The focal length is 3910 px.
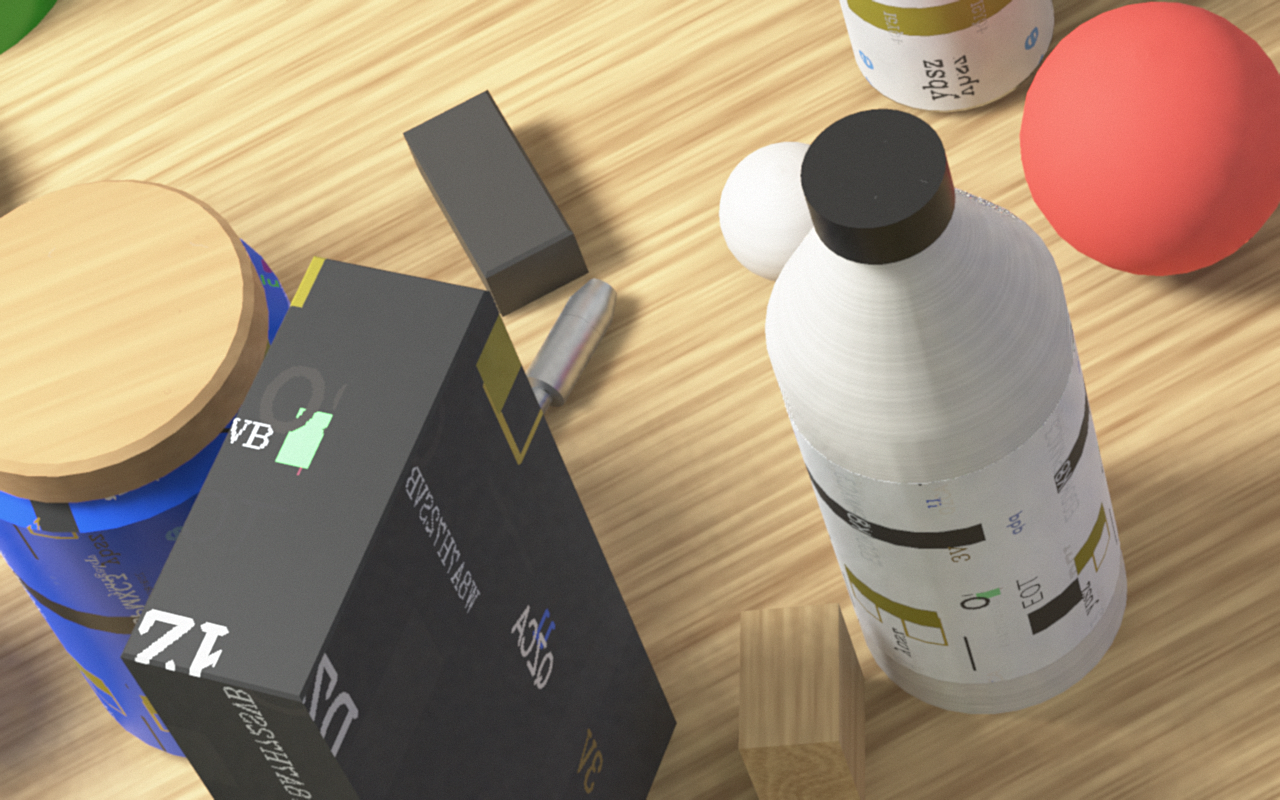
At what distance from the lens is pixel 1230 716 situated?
2.963 ft

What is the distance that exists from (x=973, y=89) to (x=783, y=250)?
0.238 ft

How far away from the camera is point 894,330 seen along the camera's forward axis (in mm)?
807

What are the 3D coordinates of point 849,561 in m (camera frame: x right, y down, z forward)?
(0.047, 0.036, 0.884)

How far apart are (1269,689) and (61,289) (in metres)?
0.291

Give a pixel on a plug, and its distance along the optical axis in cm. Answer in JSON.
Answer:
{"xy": [571, 343], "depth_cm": 98.7}

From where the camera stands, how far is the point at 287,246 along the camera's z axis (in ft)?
3.408

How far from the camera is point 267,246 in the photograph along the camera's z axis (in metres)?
1.040

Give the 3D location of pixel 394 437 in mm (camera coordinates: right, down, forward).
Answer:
(-48, 7, 768)

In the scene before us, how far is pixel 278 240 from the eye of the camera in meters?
1.041

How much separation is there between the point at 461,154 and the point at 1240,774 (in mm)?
267

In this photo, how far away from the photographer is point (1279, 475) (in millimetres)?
935

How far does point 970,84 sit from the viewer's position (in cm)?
100.2

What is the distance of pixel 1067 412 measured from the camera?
843mm

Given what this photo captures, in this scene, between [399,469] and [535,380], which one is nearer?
[399,469]

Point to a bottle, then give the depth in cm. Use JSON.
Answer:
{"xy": [945, 424], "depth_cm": 81.7}

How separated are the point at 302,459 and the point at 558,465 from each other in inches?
3.18

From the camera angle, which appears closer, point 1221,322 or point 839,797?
point 839,797
